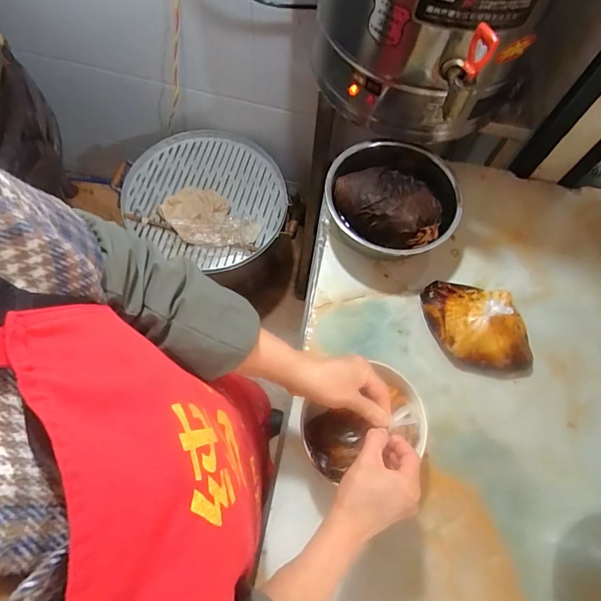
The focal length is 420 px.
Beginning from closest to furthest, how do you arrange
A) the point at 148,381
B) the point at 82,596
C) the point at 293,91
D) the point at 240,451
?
1. the point at 82,596
2. the point at 148,381
3. the point at 240,451
4. the point at 293,91

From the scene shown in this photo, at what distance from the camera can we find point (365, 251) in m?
0.687

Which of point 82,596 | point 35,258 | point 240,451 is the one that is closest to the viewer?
point 82,596

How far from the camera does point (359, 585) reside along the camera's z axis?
508mm

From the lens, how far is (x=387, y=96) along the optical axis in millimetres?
648

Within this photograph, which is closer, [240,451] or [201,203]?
[240,451]

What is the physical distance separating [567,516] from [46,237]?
670mm

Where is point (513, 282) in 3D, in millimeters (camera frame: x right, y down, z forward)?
(352, -30, 687)

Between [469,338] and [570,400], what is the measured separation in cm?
19.1

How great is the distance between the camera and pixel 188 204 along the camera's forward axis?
1.148m

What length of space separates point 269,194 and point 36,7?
725mm

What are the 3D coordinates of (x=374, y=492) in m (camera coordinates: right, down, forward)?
(0.072, 0.187, 0.406)

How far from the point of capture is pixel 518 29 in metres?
0.499

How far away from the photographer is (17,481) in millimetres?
166

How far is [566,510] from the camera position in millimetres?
553

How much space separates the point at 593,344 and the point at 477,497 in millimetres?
316

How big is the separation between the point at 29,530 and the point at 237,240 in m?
0.981

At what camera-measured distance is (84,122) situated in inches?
54.57

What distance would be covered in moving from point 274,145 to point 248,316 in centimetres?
95.1

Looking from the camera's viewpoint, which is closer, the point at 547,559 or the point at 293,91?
the point at 547,559

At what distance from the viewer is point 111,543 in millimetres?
173

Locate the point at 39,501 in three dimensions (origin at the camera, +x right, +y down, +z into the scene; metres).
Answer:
(-0.108, 0.083, 0.173)

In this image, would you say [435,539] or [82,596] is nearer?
[82,596]
